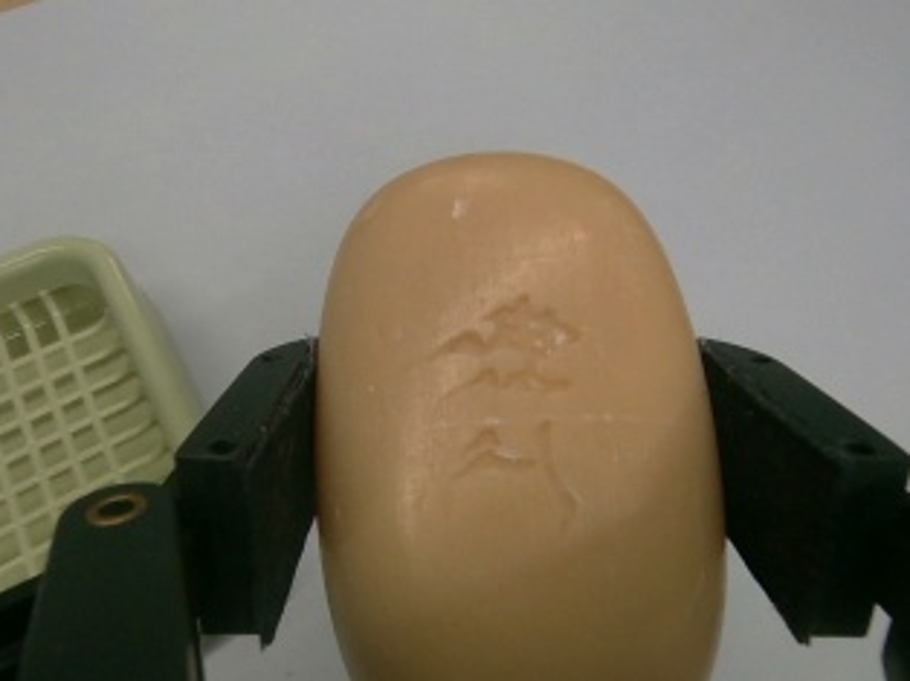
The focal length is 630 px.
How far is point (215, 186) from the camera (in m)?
0.24
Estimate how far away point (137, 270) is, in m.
0.22
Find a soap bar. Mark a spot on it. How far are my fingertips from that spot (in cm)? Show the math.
Where the fingertips would meet: at (494, 389), depth ≈ 11.4 cm
Soap bar: at (520, 491), depth ≈ 7.3 cm
Ahead = object depth − fingertip depth = 7.3 − 11.4 = -4.1 cm
Right of the fingertips ≈ 0.0 cm
Down from the fingertips ≈ 0.9 cm
Total distance = √(ahead² + right² + down²) = √((-4.1)² + 0.0² + 0.9²) = 4.2 cm
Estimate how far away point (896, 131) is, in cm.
27.0
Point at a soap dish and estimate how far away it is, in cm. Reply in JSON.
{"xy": [13, 401], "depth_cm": 17.9}
